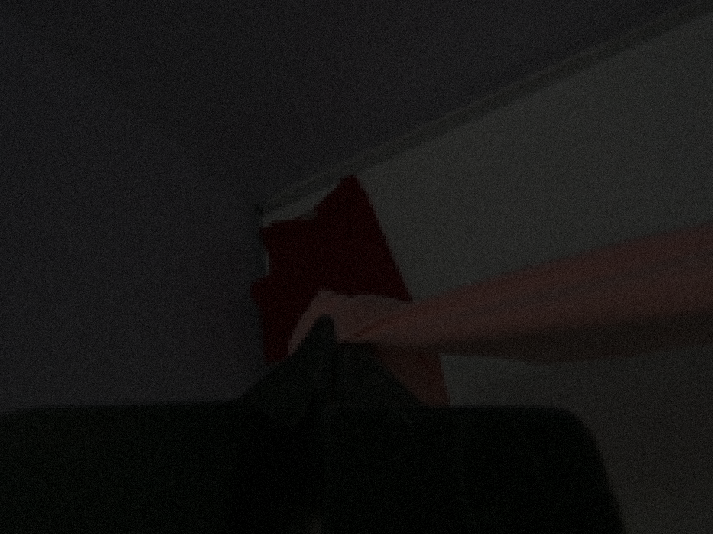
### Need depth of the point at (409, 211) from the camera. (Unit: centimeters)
66.0 centimetres

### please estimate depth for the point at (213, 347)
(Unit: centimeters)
56.6 centimetres

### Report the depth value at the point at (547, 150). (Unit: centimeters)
60.5 centimetres

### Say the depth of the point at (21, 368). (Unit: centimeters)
34.2 centimetres

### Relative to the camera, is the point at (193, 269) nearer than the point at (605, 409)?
no

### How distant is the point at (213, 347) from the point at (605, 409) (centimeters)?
46.6 centimetres

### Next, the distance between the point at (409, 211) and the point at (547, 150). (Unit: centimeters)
21.0 centimetres

